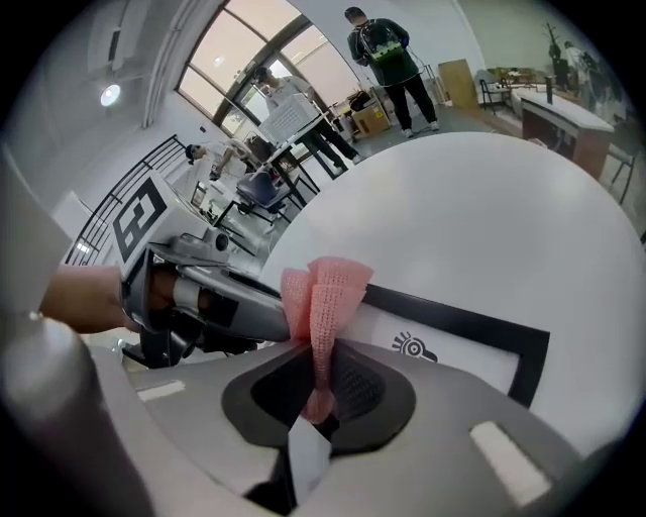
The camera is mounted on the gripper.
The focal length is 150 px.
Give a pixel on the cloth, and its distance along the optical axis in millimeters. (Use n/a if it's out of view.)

(323, 294), 92 millimeters

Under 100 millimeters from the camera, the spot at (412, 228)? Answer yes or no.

no

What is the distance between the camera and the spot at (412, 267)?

approx. 125 millimeters

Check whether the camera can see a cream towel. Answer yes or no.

no

